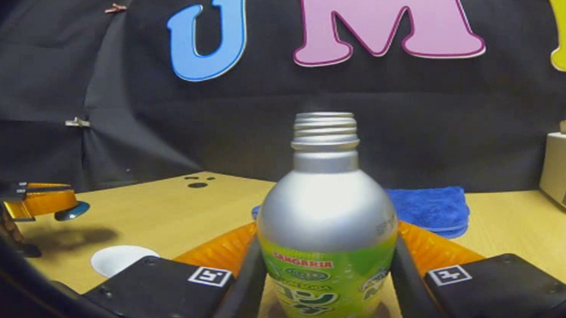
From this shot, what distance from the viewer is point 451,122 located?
1.146ft

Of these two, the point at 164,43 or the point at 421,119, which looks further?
the point at 164,43

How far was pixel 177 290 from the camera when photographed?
0.069m

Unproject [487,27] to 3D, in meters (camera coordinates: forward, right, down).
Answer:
(0.241, 0.345, -0.255)

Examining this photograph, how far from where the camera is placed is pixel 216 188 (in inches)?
24.56

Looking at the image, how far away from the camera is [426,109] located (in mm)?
366

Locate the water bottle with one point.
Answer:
(326,248)

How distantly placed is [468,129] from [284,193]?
0.412 m

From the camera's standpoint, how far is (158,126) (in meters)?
0.622

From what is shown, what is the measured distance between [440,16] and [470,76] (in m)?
0.136

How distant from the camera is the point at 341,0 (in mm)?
360

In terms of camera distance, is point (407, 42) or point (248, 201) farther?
point (248, 201)

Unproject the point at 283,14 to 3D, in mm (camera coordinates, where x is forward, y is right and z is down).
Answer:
(430, -13, -344)

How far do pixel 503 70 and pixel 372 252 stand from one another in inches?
17.15

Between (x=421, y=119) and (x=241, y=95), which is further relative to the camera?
(x=241, y=95)

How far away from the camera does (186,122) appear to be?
0.605 m

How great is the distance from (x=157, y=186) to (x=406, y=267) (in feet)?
2.320

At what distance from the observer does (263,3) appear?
439 mm
